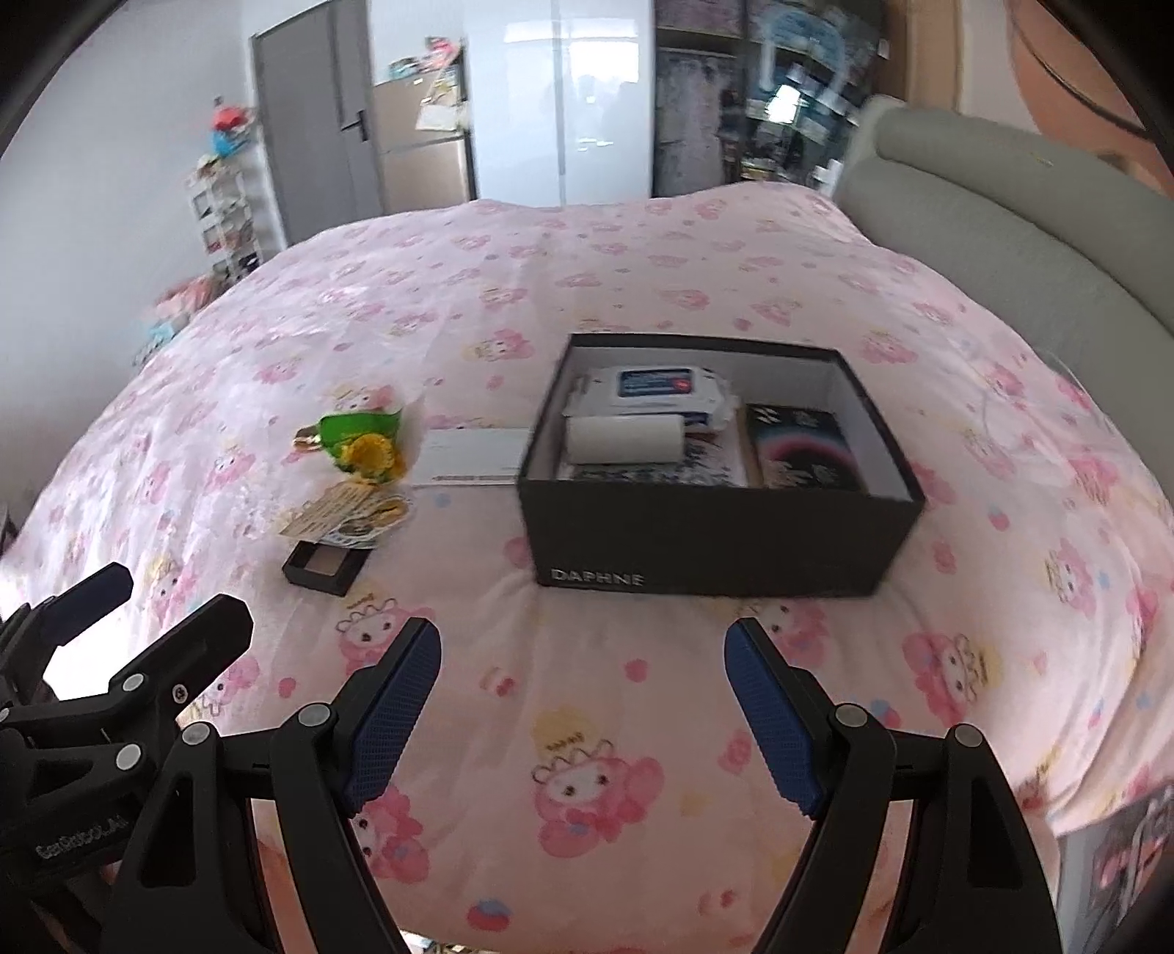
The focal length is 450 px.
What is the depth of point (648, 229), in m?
1.002
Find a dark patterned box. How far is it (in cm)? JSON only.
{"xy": [804, 445], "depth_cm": 40.7}
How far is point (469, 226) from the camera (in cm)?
96.5
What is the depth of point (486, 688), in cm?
29.5
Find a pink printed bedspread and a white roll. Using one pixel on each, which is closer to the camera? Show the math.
Pink printed bedspread: at (661, 257), depth ≈ 86.4 cm
White roll: at (624, 439), depth ≈ 38.6 cm
Comparison: 38.6 < 86.4
Answer: white roll
